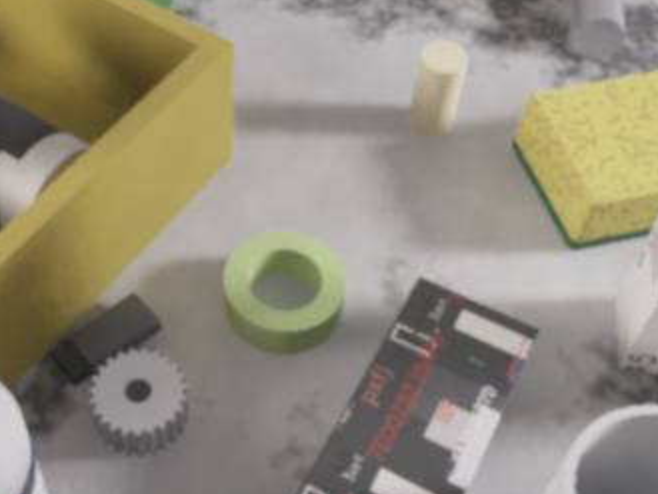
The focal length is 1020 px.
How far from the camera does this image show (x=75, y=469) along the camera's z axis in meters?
0.393

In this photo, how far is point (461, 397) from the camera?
38.6 centimetres

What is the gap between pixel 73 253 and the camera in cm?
40.1

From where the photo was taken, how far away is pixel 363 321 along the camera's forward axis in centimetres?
44.7

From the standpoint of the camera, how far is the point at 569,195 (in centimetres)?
46.8

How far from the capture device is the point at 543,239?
0.482 m

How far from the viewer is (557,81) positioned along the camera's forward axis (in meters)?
0.546
